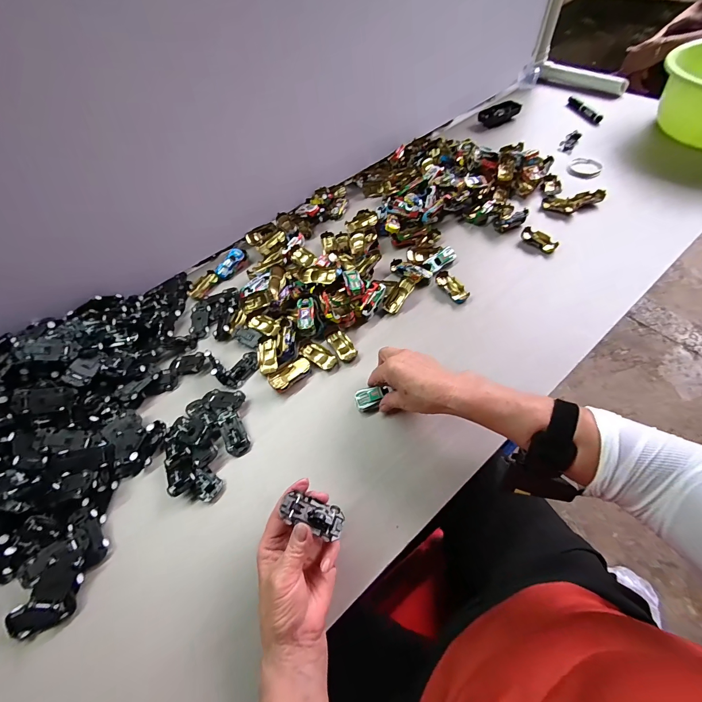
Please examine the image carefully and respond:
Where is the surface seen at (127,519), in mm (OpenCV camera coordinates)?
(-271, 204, 388)

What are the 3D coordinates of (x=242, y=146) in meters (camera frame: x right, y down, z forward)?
(-0.376, -0.709, 1.112)

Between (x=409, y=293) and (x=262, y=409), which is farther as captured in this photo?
(x=409, y=293)

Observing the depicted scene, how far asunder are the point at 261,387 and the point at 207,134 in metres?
0.99

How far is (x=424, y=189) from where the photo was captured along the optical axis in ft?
2.10

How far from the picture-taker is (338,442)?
16.91 inches

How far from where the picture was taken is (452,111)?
1.03 m

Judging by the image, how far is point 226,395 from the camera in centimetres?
45.9

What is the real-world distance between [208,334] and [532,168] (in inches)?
27.62

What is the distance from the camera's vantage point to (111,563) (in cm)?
36.9

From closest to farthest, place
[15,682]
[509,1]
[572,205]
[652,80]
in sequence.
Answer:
[15,682] → [572,205] → [509,1] → [652,80]

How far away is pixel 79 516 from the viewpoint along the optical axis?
1.249 feet

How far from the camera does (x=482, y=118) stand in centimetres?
79.3

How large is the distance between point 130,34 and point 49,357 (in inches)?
36.81

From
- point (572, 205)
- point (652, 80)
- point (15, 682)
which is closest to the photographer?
point (15, 682)

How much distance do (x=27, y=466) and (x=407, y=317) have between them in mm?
528

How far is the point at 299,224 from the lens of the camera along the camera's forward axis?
66.8cm

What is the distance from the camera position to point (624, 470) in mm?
276

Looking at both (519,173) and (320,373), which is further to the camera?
(519,173)

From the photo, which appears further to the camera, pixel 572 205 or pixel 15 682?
pixel 572 205

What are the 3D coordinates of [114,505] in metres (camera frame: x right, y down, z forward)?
(-0.296, 0.192, 0.400)

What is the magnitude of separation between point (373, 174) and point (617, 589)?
0.81m

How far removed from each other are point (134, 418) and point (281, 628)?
1.079 ft
